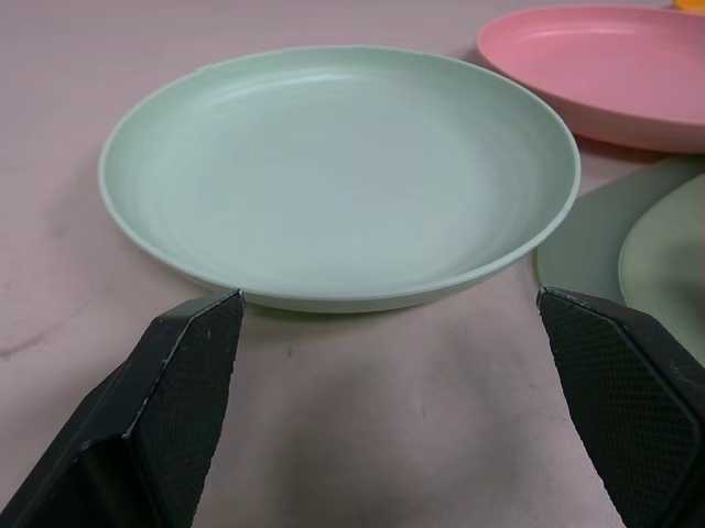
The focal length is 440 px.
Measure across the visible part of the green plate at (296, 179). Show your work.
Physical size ≈ 17.3 cm
Edge pixels: (98, 179), (579, 179)
Apparent size = 579 − 98 = 481 px
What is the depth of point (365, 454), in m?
0.115
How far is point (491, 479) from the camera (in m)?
0.111
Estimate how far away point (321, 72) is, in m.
0.255
